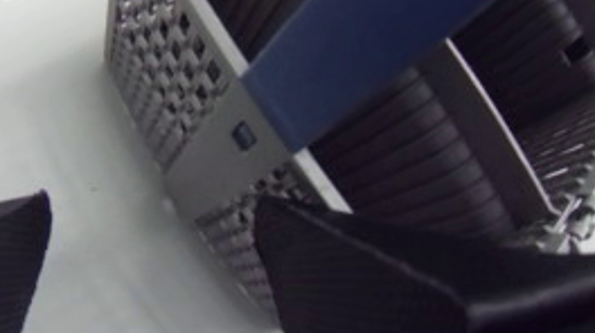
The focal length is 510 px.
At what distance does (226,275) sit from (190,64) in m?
0.108

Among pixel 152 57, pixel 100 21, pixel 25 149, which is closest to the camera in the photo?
pixel 152 57

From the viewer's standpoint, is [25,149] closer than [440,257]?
No

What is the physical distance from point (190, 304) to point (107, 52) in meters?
0.108

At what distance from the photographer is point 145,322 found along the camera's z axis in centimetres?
18.9

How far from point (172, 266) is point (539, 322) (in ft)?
0.552

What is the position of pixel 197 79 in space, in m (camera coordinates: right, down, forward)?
(-0.025, -0.022, 0.127)

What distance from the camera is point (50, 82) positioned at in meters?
0.194

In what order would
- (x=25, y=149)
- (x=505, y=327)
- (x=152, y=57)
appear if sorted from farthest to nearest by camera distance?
(x=25, y=149)
(x=152, y=57)
(x=505, y=327)

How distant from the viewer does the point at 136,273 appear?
0.630ft

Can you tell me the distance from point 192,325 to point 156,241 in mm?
37

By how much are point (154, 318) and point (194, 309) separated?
0.65 inches

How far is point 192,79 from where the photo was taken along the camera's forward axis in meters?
0.130

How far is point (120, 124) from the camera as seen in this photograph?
20.2cm

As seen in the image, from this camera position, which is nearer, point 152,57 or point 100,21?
point 152,57

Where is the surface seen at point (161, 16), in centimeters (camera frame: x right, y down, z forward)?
(-3.4, -3.8, 12.4)

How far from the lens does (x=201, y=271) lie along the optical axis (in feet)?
0.665

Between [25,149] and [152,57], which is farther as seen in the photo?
[25,149]

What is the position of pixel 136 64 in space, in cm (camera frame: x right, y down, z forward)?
(-5.3, -3.4, 16.1)

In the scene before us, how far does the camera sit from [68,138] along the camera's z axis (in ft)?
0.631

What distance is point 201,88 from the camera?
0.425 ft

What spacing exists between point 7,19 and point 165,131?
3.87 inches

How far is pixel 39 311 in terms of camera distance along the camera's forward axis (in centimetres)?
17.3
